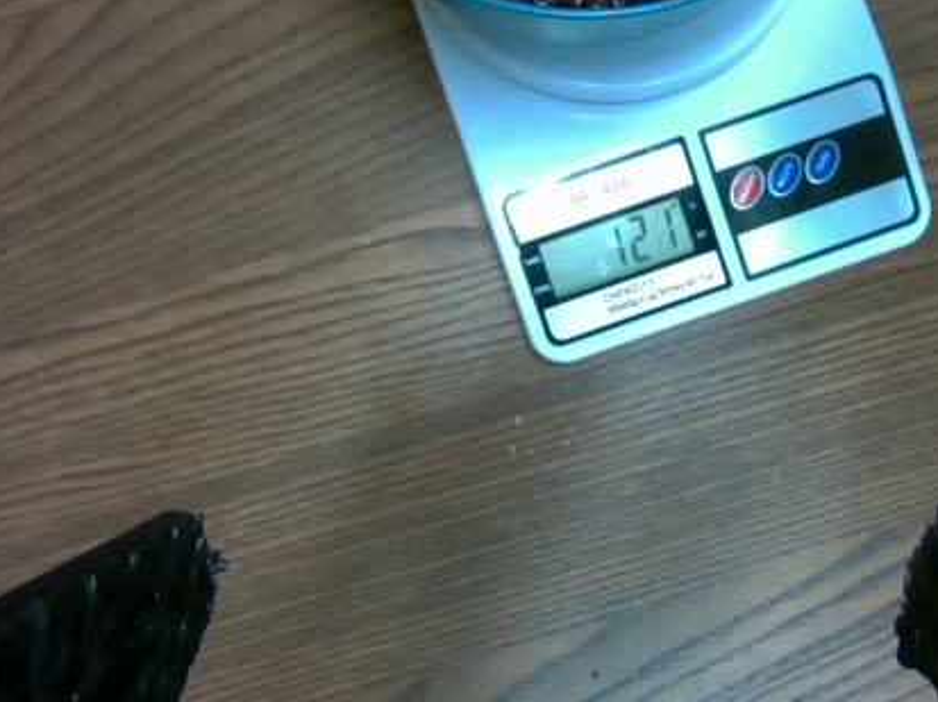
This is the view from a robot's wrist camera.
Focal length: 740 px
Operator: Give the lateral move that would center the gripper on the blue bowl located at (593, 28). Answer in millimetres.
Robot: right: 6 millimetres
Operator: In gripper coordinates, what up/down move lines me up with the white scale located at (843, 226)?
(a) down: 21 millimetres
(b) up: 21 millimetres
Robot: a
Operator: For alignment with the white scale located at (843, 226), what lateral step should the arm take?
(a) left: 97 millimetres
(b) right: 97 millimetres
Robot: b
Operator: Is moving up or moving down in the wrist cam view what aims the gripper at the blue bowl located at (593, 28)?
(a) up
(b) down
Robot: a
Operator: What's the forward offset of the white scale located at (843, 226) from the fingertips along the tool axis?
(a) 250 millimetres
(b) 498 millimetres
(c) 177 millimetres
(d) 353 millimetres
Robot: c
